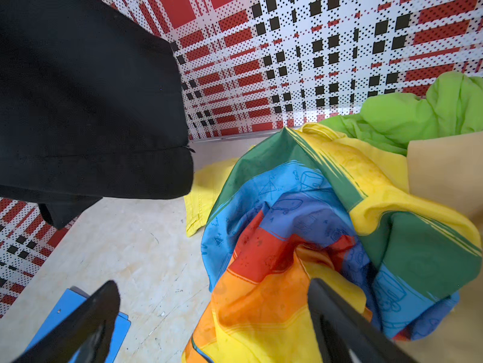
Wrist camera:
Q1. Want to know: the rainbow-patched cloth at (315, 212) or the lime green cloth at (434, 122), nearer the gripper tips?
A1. the rainbow-patched cloth

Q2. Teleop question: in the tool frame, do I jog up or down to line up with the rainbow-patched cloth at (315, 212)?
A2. down

